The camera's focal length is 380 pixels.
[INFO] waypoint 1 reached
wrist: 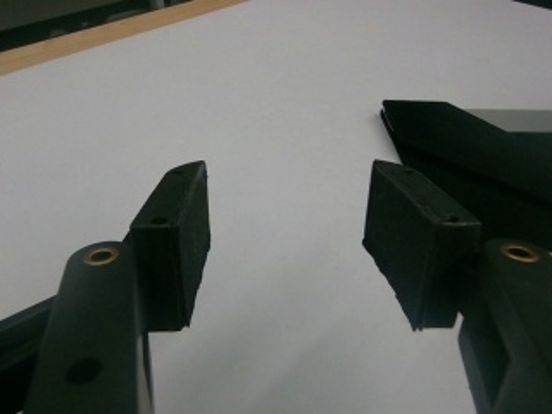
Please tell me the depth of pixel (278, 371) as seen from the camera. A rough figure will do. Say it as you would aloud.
One hundred forty-three millimetres.
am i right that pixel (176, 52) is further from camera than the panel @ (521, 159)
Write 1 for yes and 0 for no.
1
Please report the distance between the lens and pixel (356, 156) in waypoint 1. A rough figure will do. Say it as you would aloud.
Two hundred thirty-nine millimetres.
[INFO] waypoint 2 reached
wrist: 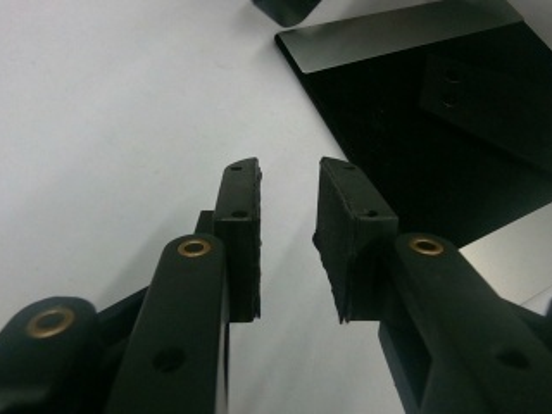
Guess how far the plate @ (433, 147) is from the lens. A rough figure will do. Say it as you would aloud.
One hundred seventy-four millimetres.
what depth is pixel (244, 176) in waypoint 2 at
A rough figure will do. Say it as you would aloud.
One hundred three millimetres.
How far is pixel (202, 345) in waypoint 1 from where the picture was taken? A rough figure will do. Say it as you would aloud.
One hundred forty-eight millimetres.
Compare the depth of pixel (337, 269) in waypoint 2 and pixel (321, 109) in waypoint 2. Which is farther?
Pixel (321, 109) in waypoint 2.
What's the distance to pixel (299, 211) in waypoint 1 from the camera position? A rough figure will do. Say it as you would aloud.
Two hundred three millimetres.
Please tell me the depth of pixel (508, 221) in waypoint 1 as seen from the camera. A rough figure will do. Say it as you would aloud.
Two hundred three millimetres.
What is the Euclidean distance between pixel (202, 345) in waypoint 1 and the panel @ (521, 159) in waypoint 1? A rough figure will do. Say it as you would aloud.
Two hundred twenty-one millimetres.
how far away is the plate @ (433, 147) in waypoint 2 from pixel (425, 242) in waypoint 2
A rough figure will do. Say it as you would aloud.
One hundred nine millimetres.
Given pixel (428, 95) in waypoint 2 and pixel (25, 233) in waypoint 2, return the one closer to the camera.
Pixel (25, 233) in waypoint 2.
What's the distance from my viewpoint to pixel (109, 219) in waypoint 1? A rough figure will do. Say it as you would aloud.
One hundred ninety-one millimetres.
